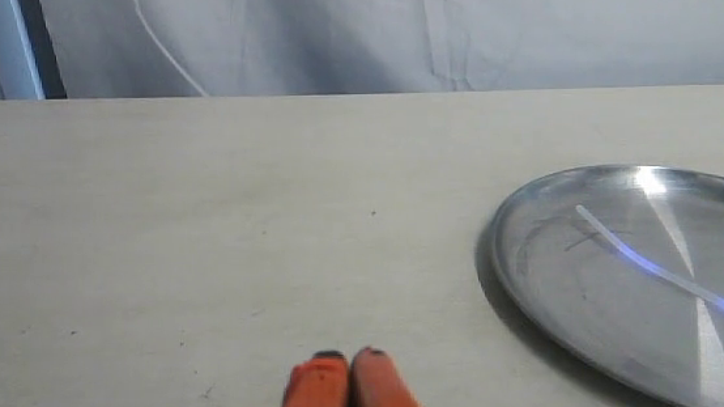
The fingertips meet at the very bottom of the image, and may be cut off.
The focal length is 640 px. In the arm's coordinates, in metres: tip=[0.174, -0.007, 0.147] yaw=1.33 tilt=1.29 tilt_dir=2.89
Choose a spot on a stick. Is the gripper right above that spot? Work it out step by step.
Stick: pixel (658, 270)
Going straight down, the gripper lands: below the picture
Gap right in the picture ≈ 0.209 m
Gap up in the picture ≈ 0.243 m
Picture right, in the arm's axes = (cos(yaw), sin(yaw)) = (cos(1.33), sin(1.33)) = (0.238, 0.971)
Picture up, in the arm's axes = (-sin(yaw), cos(yaw)) = (-0.971, 0.238)
Move = gap right × picture right + gap up × picture up = 0.209 × (0.238, 0.971) + 0.243 × (-0.971, 0.238) = (-0.186, 0.261) m
New position = tip + move = (0.174, -0.007) + (-0.186, 0.261) = (-0.012, 0.254) m
Length of the move = √((-0.186)² + 0.261²) = 0.320 m
Lined up (within 0.02 m)? 0.320 ≥ 0.02, so no
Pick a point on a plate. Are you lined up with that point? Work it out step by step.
Plate: pixel (539, 292)
Going straight down, the gripper lands: below the picture
Gap right in the picture ≈ 0.127 m
Gap up in the picture ≈ 0.218 m
Picture right, in the arm's axes = (cos(yaw), sin(yaw)) = (cos(1.33), sin(1.33)) = (0.238, 0.971)
Picture up, in the arm's axes = (-sin(yaw), cos(yaw)) = (-0.971, 0.238)
Move = gap right × picture right + gap up × picture up = 0.127 × (0.238, 0.971) + 0.218 × (-0.971, 0.238) = (-0.181, 0.175) m
New position = tip + move = (0.174, -0.007) + (-0.181, 0.175) = (-0.007, 0.168) m
Length of the move = √((-0.181)² + 0.175²) = 0.252 m
Lined up (within 0.02 m)? 0.252 ≥ 0.02, so no
